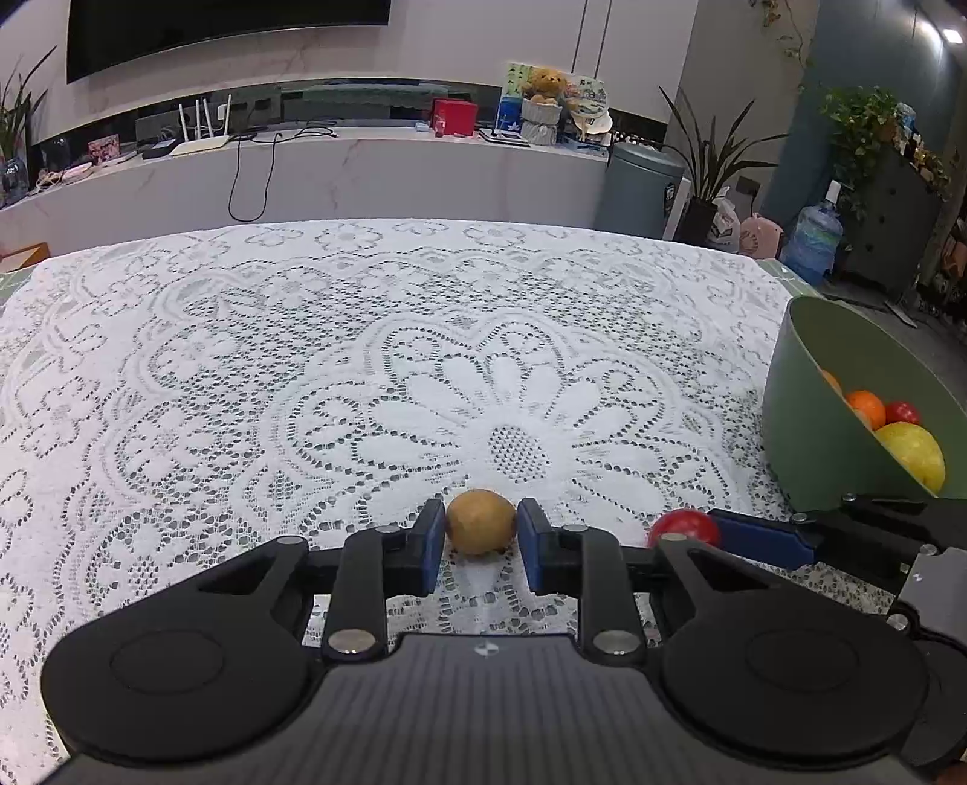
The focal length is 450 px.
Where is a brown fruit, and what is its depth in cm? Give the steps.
Position in the image: (478, 516)
Opposite edges: (481, 489), (481, 554)
Size in the image = 554 - 489 = 65 px
Physical size ≈ 2.4 cm
Distance from the camera = focal length × physical size / size in the image = 450 × 2.4 / 65 = 16.6 cm
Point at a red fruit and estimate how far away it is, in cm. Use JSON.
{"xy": [693, 524], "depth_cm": 16.6}
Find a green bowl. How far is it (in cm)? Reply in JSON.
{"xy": [821, 451], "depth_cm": 16.6}
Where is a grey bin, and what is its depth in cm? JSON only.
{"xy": [642, 178], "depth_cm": 122.6}
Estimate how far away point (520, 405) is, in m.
0.24
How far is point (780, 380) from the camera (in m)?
0.20
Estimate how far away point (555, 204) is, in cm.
146.1
